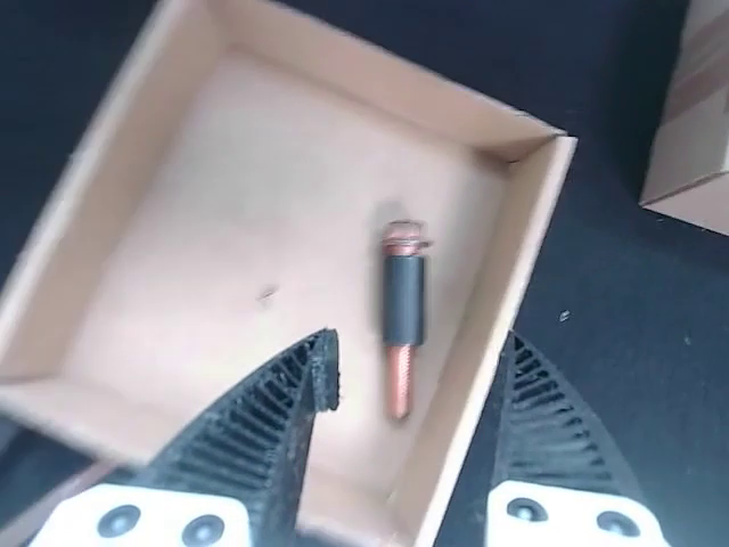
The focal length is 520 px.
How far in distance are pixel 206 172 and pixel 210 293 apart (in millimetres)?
52

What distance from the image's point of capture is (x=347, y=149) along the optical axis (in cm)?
23.0

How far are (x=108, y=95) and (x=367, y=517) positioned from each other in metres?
0.210

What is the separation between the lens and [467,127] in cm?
21.7

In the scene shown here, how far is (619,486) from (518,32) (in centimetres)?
22.1

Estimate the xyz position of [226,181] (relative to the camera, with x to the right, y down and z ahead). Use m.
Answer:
(-0.059, -0.037, 0.225)

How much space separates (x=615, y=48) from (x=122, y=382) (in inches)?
10.56

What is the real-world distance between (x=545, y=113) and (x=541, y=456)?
19.2 centimetres

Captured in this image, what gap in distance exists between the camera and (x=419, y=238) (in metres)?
0.221

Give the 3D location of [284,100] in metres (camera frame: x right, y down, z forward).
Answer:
(-0.034, -0.074, 0.229)

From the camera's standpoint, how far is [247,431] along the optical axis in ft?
0.322

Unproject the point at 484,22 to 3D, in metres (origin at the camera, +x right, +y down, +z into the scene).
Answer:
(0.058, -0.115, 0.244)

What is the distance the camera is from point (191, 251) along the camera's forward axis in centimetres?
22.1

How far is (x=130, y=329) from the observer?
21.7 cm

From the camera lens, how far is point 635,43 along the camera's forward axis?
247 millimetres

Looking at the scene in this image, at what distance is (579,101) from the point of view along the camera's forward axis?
0.242m

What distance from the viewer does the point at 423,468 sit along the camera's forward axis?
19.9 cm
